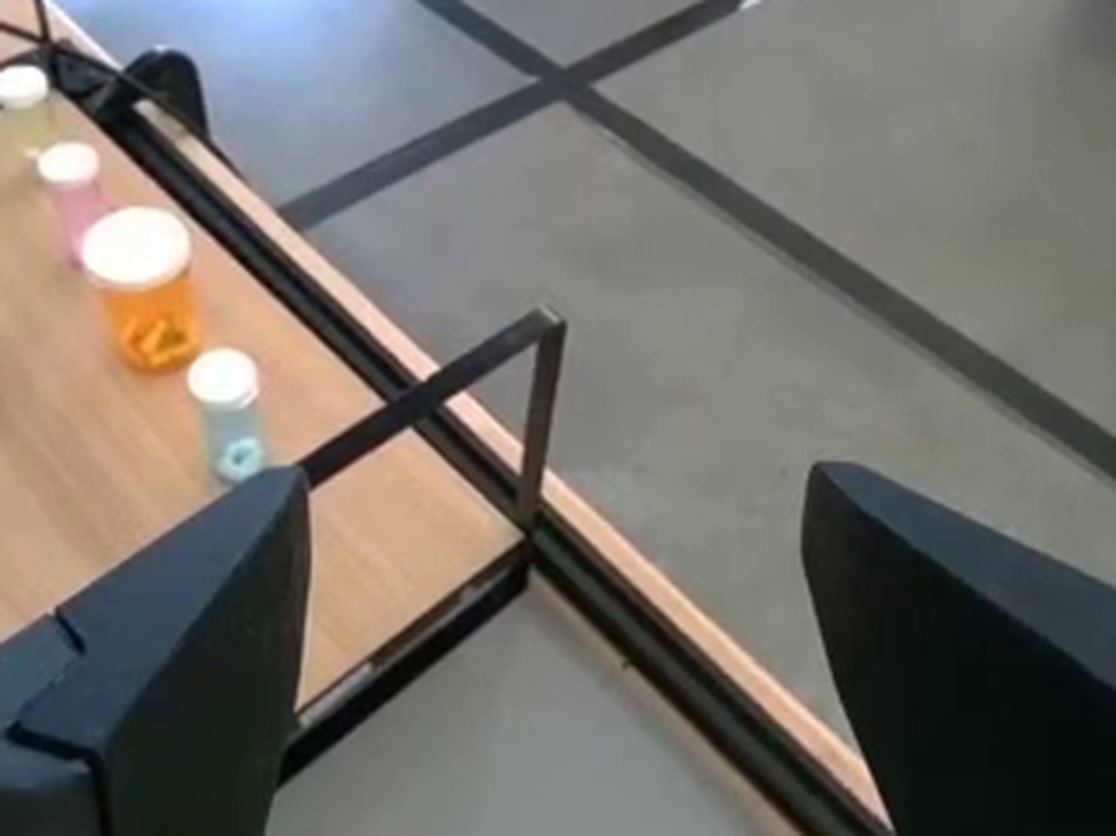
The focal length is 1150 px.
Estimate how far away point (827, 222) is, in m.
1.93
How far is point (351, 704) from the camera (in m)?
0.45
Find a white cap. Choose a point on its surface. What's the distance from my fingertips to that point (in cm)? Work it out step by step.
Where the fingertips would meet: pixel (589, 537), depth ≈ 10.9 cm
White cap: pixel (138, 246), depth ≈ 48.8 cm
Ahead = object depth - fingertip depth = 48.8 - 10.9 = 37.9 cm
Right of the fingertips ≈ -15.6 cm
Down from the fingertips ≈ -6.0 cm
Distance = √(ahead² + right² + down²) = √(37.9² + (-15.6)² + (-6.0)²) = 41.4 cm
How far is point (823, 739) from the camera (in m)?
0.45
